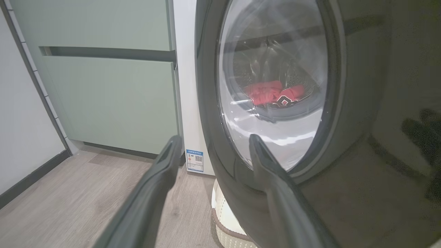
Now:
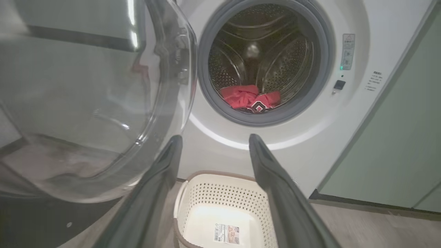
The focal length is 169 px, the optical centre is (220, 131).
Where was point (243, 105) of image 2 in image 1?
[268, 101]
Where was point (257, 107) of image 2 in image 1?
[283, 101]
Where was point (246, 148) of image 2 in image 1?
[272, 143]
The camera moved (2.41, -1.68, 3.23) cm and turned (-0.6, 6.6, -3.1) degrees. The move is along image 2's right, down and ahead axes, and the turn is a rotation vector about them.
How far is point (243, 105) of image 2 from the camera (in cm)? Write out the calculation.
In image 1: (268, 101)
Lens distortion: small
Without the rotation = (268, 101) rotated by (0.6, -6.6, 3.1) degrees = (249, 102)
Shift in x = 249 - 243 = 6 px, too small to triangulate
Depth ≈ 57.4 cm
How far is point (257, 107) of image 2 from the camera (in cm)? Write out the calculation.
In image 1: (283, 101)
Lens distortion: small
Without the rotation = (283, 101) rotated by (0.6, -6.6, 3.1) degrees = (263, 103)
Shift in x = 263 - 257 = 6 px, too small to triangulate
Depth ≈ 57.0 cm
